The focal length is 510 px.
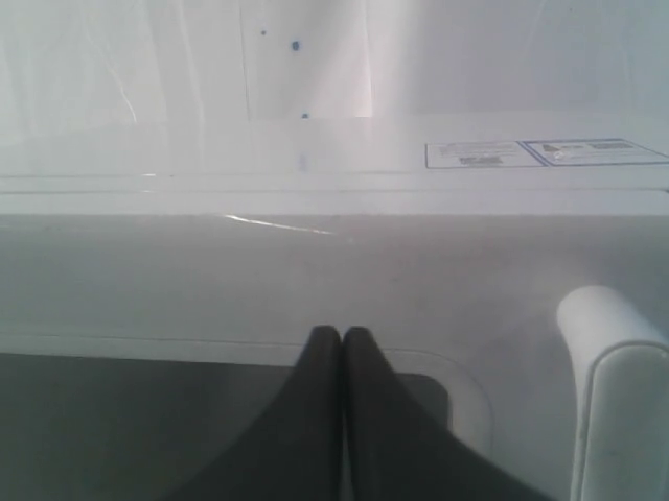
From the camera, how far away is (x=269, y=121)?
1.976ft

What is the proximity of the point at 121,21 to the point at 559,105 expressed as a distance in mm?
497

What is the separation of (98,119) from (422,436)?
657 millimetres

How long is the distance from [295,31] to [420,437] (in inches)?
22.11

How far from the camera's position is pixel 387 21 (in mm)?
555

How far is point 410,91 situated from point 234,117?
207 mm

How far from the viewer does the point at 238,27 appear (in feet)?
1.909

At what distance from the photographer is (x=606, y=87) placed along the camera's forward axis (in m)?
0.539

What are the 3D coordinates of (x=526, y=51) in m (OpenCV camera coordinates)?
(0.201, -0.186, 0.540)

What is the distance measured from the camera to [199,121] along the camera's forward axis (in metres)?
0.618

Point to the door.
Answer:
(209, 271)

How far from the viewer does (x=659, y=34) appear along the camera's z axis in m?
0.519

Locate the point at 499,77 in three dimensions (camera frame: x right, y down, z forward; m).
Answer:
(0.177, -0.162, 0.551)

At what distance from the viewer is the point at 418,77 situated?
564 mm

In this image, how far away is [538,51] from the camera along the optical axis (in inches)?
21.21
